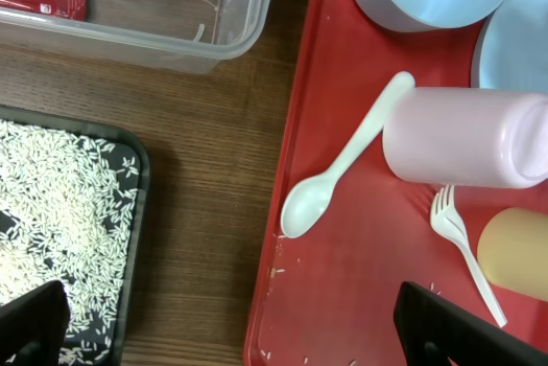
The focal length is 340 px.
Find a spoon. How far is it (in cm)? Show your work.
Location: (309, 198)
Endpoints: (283, 230), (411, 76)
Apparent size = sqrt((411 - 283)^2 + (230 - 76)^2) = 200 px
Real size: about 15.7 cm
Depth = focal length * real size / apparent size = 340 * 15.7 / 200 = 26.7 cm
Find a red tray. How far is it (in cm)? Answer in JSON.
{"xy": [372, 247], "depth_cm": 28.3}
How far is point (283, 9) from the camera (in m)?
0.254
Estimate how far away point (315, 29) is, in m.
0.257
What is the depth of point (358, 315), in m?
0.286
